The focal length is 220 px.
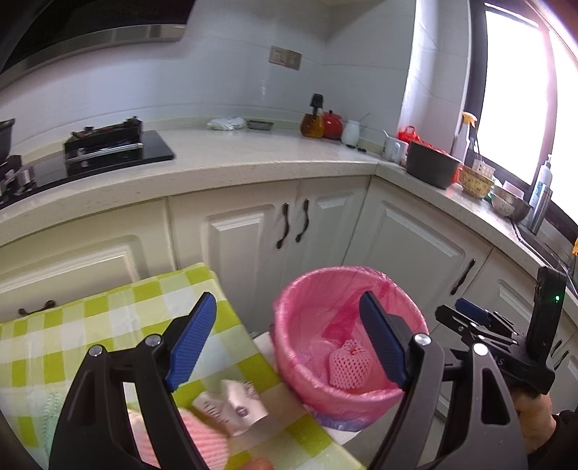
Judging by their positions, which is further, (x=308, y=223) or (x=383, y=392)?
(x=308, y=223)

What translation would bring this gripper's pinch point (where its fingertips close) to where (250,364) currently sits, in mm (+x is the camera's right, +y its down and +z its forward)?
(-53, 143, 144)

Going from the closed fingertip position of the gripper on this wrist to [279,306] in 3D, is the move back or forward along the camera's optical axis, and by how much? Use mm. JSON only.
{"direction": "forward", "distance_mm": 156}

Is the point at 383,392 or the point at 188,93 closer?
the point at 383,392

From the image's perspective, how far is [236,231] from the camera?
470 mm

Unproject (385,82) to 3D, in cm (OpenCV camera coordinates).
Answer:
(40.6, -64.6, 69.8)

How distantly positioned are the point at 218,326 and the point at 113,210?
251 millimetres

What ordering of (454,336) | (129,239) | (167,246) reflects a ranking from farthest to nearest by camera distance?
(454,336)
(167,246)
(129,239)

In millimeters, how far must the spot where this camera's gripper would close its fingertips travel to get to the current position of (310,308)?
292

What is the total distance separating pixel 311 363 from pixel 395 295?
210mm

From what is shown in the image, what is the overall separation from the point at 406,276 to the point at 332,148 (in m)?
0.477

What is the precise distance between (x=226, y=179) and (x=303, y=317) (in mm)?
287

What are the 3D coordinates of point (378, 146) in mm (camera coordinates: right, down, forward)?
(374, -376, 809)

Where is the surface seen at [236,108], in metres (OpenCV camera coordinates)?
(-0.222, -0.562, 0.831)

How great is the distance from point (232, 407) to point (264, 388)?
7.6cm

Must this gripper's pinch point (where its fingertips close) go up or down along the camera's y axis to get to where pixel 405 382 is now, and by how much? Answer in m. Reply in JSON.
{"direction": "down", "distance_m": 0.018}

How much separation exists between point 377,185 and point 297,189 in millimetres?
306

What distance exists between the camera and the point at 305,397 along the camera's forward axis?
23.1 cm

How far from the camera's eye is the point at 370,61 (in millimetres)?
706

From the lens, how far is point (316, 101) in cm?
74.9

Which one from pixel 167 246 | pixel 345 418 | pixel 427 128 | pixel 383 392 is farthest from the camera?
pixel 427 128

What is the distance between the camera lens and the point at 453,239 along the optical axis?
491 mm

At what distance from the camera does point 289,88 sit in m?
0.910

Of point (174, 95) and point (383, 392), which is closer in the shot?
point (383, 392)

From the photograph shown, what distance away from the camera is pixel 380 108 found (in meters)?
0.756

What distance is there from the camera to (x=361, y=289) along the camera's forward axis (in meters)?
0.381

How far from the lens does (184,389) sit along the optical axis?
0.220 m
